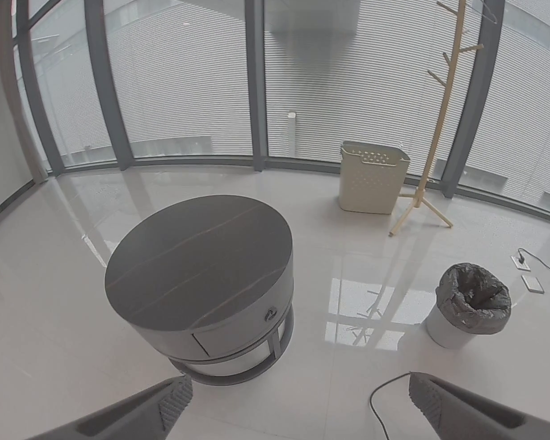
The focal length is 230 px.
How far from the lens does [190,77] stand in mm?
1710

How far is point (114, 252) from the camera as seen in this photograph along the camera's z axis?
590mm

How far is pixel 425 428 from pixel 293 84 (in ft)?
6.485

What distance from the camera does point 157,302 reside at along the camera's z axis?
449 mm

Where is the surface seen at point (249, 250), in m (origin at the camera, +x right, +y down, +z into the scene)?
(-0.062, 0.074, 0.562)

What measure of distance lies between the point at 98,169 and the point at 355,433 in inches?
128.32

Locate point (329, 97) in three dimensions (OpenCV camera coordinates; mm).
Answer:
(366, -881, 1558)

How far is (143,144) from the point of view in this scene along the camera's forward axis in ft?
7.077

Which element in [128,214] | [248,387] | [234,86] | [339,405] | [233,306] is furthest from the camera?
[234,86]

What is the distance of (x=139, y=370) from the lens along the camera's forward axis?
0.627m

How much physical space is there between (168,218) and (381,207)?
3.670ft

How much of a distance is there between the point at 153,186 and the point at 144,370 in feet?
4.916

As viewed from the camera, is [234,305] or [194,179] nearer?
[234,305]

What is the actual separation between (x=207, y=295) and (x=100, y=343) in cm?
67.5

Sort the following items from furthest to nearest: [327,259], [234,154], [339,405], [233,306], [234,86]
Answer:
[234,154]
[234,86]
[327,259]
[339,405]
[233,306]

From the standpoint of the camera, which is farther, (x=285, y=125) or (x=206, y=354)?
(x=285, y=125)

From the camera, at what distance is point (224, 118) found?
184.6 centimetres

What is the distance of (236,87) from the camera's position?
1682 millimetres

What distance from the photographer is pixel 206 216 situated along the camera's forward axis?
0.694 meters

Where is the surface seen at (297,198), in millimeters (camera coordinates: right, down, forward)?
(142, -138, 1477)

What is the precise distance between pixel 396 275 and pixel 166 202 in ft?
4.891

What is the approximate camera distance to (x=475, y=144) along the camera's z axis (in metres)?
1.339

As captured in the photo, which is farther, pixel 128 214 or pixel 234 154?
pixel 234 154
